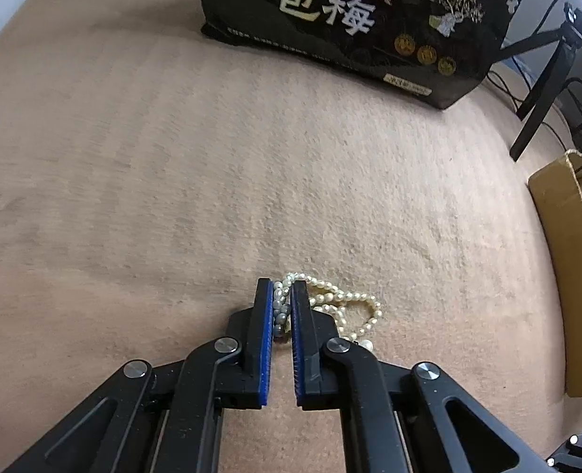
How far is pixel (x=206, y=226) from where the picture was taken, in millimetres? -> 139
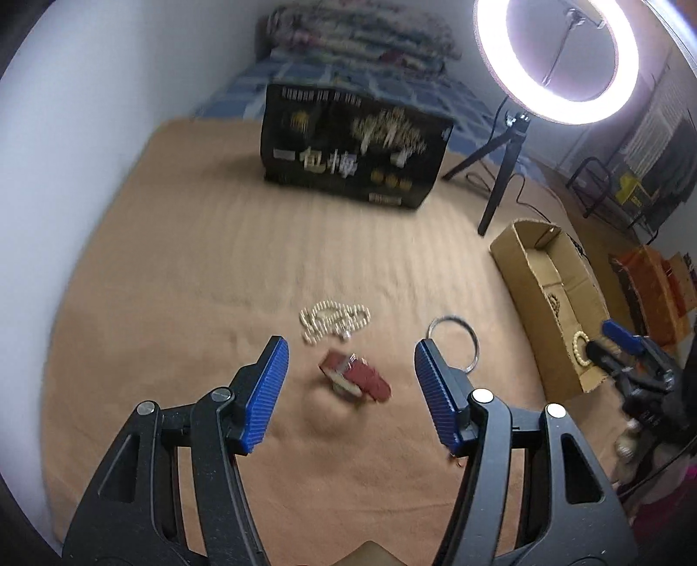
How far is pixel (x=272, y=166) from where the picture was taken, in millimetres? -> 336
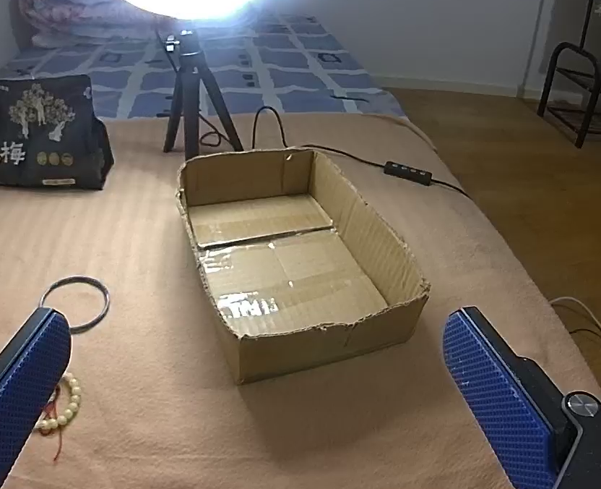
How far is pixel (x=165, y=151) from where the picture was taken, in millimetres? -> 622
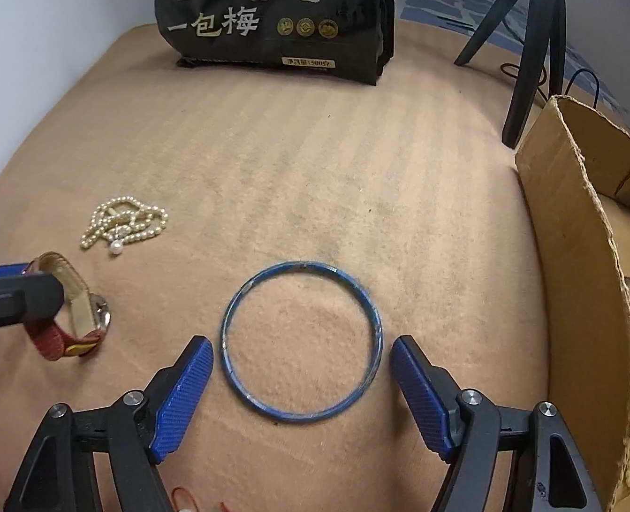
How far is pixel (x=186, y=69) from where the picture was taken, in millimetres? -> 243
